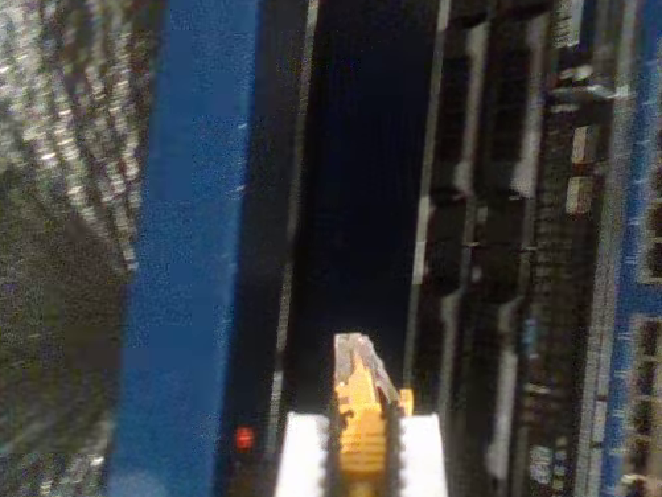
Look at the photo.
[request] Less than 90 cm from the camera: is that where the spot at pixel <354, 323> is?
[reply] yes
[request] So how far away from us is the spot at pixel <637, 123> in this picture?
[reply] It's roughly 28.9 cm from the lens.
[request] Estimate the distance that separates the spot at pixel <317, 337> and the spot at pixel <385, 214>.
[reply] About 7.3 cm apart.
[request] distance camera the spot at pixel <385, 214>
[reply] It's 36.8 cm away.
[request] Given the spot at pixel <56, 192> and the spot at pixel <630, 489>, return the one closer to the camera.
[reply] That would be the spot at pixel <630, 489>.
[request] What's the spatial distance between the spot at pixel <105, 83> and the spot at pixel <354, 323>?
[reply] 15.3 cm
